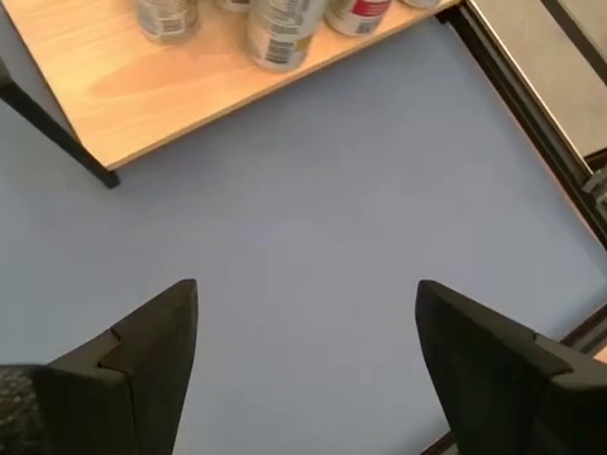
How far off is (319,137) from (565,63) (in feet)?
4.943

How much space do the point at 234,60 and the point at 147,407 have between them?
13.33 inches

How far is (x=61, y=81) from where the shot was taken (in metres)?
0.315

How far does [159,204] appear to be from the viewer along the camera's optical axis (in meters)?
0.358

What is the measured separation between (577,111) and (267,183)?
1.491 m

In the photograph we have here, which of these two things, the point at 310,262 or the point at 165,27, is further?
the point at 310,262

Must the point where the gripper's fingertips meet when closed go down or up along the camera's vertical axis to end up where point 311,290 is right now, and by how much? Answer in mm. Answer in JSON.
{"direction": "down", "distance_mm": 38}

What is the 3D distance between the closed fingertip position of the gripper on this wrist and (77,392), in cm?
6.9

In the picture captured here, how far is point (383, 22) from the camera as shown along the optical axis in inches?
15.41

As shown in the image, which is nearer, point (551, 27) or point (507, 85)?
point (507, 85)

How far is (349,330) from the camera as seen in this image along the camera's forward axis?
0.378 m

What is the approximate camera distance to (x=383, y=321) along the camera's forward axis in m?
0.388

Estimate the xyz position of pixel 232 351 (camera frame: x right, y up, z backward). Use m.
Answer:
(-0.062, -0.108, -0.349)

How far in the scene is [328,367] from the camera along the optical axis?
0.366 metres

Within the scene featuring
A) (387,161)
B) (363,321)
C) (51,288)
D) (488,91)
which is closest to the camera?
(51,288)

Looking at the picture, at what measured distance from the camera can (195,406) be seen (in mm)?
332

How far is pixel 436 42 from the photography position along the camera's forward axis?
468mm

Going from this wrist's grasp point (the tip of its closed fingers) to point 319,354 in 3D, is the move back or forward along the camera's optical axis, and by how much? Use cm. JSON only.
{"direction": "forward", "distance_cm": 25.7}

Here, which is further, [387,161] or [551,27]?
[551,27]

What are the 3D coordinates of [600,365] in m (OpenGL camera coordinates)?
(0.048, -0.022, -0.069)

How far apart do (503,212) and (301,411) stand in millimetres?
287

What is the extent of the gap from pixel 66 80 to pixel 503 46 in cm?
43.2

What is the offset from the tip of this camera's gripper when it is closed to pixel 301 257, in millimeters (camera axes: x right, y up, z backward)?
(-4, -9, -272)

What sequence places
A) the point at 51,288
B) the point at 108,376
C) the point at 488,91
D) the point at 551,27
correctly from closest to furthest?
1. the point at 108,376
2. the point at 51,288
3. the point at 488,91
4. the point at 551,27

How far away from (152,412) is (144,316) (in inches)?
0.69

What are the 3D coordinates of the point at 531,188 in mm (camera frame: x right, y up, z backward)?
(244, 41, -456)

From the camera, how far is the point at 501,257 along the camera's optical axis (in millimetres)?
431
